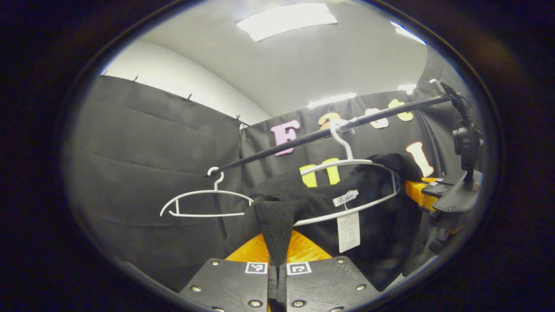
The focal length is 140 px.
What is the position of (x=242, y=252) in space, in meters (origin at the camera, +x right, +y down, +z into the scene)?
(-0.025, 0.079, 0.077)

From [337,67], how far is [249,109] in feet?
6.066

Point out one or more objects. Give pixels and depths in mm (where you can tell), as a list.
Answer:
- white hanger (346, 162)
- black clamp mount (466, 143)
- black knitted garment (321, 203)
- black rail (325, 131): 278 mm
- white tag (348, 232)

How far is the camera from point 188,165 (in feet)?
2.619

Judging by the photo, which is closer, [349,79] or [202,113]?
[202,113]

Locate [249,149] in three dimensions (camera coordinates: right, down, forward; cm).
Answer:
(-26.3, -9.4, 130.8)

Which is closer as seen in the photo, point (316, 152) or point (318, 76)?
point (316, 152)

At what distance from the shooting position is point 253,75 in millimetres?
2064

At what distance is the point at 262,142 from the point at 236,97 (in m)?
1.409

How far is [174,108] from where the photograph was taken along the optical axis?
82.9 centimetres

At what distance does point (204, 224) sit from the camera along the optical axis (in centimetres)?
70.3

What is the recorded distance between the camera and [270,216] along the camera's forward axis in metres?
0.106

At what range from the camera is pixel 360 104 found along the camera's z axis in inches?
40.13

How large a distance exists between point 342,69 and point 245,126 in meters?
2.068

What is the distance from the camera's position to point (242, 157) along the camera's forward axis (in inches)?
50.98

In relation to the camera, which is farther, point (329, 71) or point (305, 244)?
point (329, 71)

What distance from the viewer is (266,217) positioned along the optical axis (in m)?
0.105

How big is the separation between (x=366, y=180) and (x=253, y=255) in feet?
0.811
